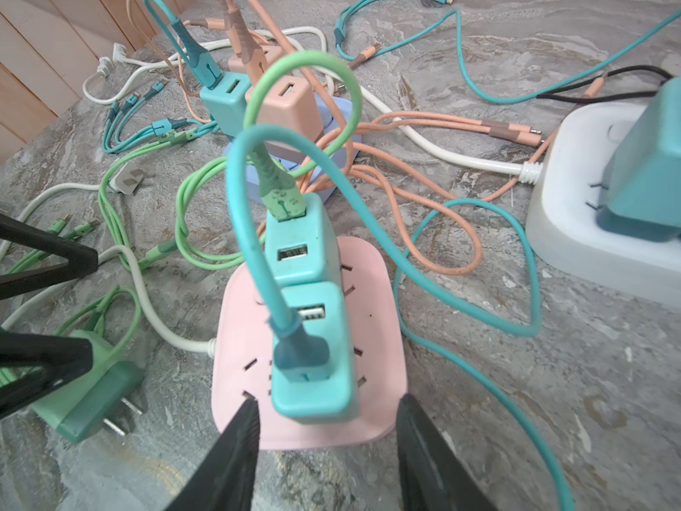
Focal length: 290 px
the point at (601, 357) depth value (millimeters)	144
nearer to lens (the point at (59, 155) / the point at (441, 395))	point at (441, 395)
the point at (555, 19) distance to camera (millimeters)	266
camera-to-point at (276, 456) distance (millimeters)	149
